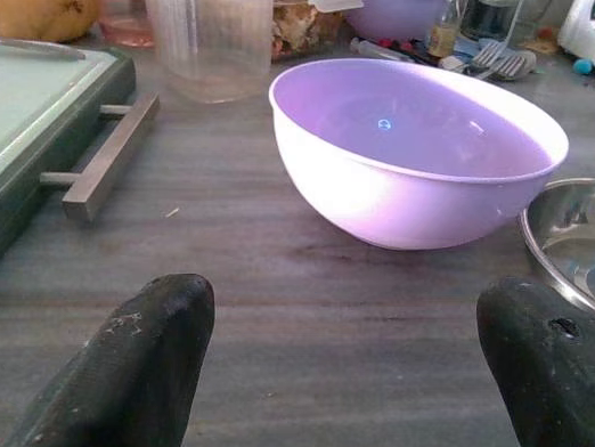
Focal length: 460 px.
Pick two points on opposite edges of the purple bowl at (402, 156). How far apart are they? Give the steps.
Real size ~ 11.3 cm
Edges: (276, 139), (549, 176)
Apparent size = sqrt((549 - 276)**2 + (176 - 139)**2) = 275 px
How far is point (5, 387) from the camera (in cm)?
15.4
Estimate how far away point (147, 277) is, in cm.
20.0
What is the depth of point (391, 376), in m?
0.175
